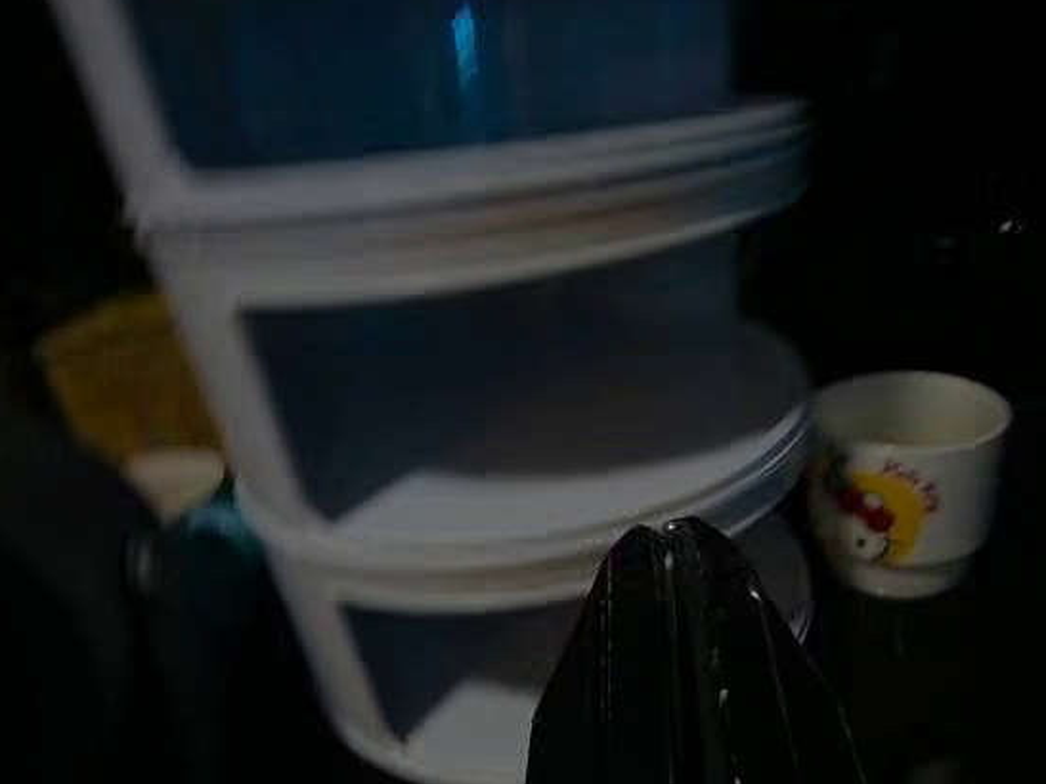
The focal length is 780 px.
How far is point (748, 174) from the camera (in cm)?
22.2
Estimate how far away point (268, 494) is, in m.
0.257
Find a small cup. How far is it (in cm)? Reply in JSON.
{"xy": [916, 524], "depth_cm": 36.3}
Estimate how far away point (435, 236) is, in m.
0.198
